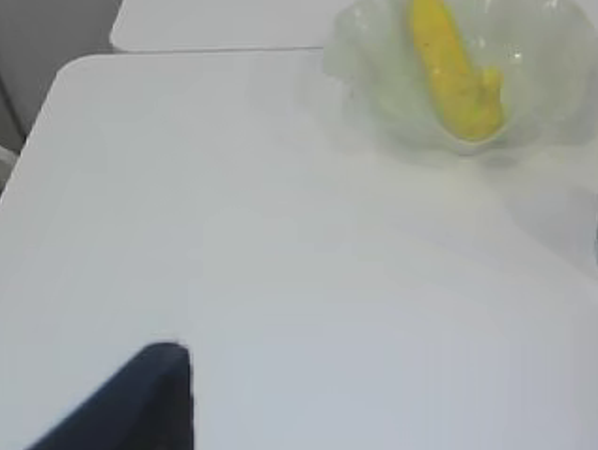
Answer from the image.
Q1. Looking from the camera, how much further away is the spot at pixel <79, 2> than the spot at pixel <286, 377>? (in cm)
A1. 95.4 cm

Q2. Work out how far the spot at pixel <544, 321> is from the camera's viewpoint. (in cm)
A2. 58.5 cm

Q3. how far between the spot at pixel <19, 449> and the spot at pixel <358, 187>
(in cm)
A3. 28.4 cm

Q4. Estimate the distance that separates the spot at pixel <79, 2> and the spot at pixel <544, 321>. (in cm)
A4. 116.0 cm

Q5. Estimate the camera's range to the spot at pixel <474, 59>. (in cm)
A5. 77.1 cm

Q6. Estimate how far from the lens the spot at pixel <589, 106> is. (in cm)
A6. 72.0 cm

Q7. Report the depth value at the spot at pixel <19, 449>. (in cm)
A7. 57.1 cm

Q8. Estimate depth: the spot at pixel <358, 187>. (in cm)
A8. 68.8 cm

